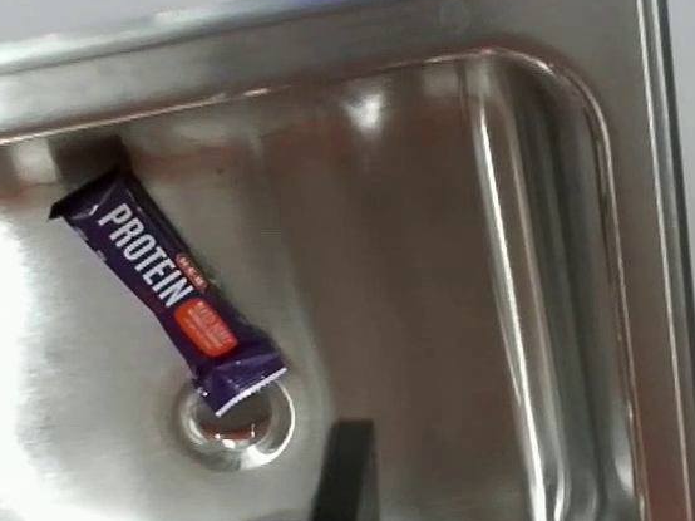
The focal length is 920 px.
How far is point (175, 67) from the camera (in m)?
0.358
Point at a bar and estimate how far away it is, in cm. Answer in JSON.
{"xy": [169, 288], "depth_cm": 48.3}
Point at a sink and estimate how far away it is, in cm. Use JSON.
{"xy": [656, 284], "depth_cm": 41.0}
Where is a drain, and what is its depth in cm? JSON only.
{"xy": [236, 447], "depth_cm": 53.6}
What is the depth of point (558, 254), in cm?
47.8
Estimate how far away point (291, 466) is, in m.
0.544
